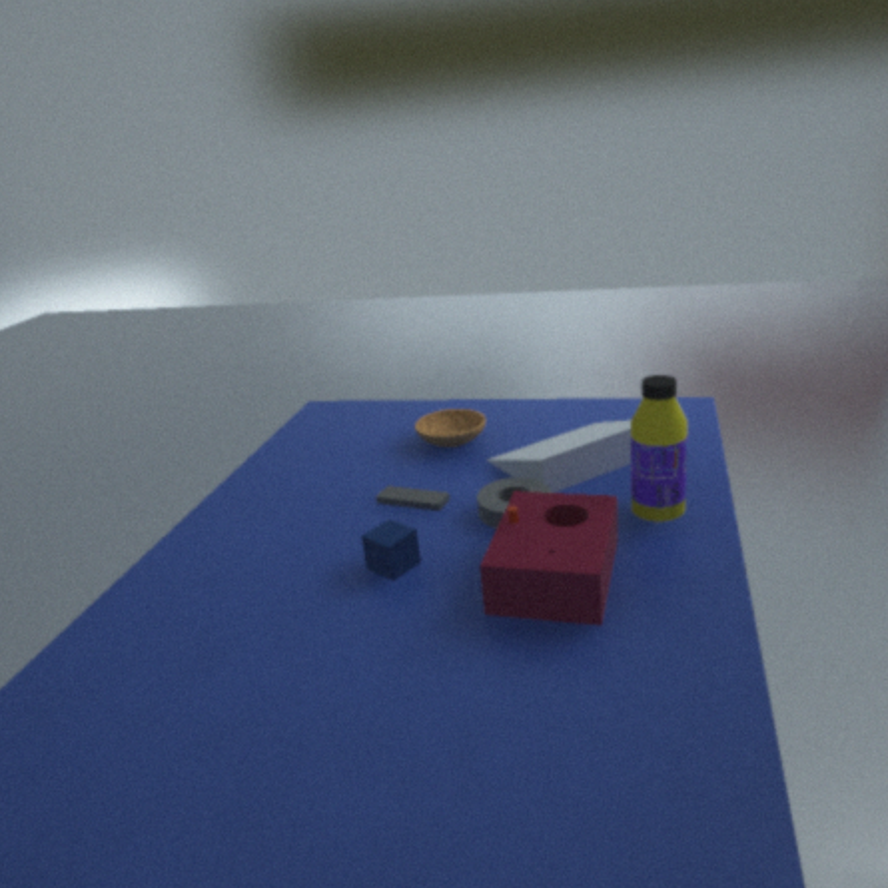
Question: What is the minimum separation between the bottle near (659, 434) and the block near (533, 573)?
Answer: About 4.5 cm

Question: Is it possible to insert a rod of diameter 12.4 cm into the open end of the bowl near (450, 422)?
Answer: No

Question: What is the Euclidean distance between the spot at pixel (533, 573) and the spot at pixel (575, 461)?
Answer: About 22.9 cm

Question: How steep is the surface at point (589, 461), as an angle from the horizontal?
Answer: About 90 deg

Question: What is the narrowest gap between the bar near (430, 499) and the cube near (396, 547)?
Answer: About 7.9 cm

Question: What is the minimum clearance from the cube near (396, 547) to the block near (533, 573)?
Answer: About 7.5 cm

